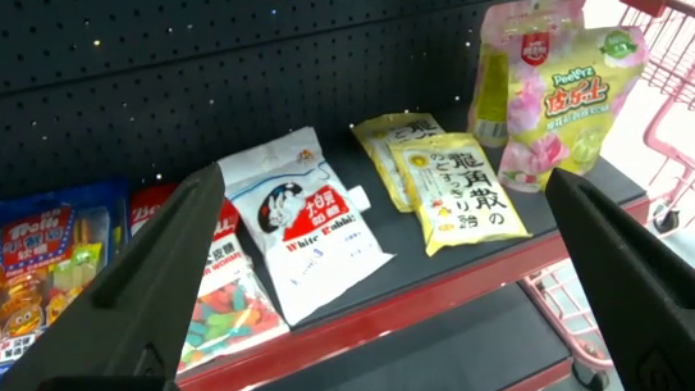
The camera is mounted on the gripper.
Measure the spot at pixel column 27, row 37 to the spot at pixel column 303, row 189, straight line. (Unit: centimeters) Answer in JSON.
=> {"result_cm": 32.6}
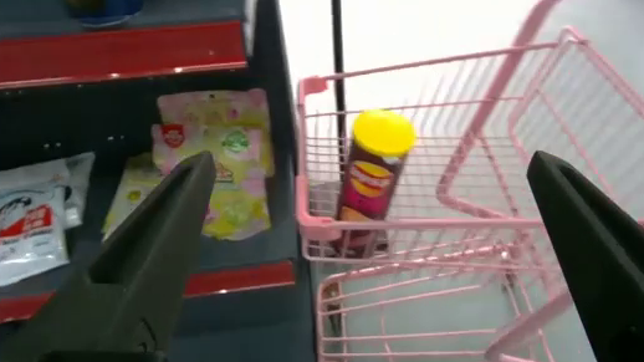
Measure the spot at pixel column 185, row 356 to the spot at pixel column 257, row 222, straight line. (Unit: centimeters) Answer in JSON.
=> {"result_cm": 50.4}
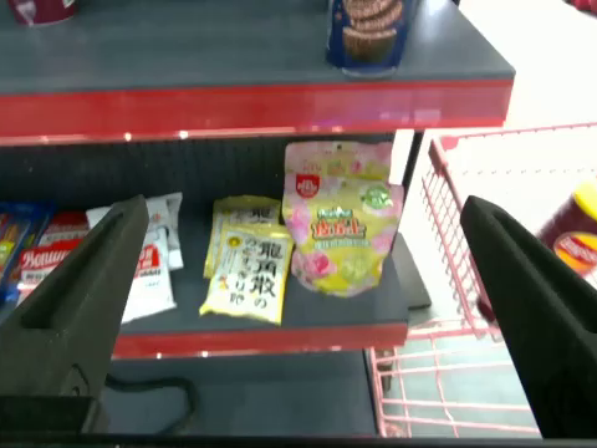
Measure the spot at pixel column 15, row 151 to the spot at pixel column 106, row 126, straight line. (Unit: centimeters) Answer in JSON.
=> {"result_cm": 52.1}
